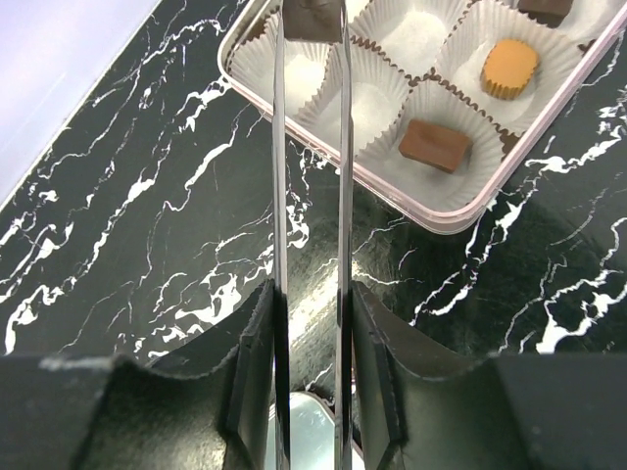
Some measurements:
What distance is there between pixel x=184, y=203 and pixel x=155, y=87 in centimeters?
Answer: 10.9 cm
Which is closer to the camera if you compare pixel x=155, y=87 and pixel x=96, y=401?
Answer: Pixel x=96, y=401
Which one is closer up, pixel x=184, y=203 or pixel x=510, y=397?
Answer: Pixel x=510, y=397
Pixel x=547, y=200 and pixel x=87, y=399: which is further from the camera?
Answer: Pixel x=547, y=200
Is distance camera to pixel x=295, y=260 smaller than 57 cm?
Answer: Yes
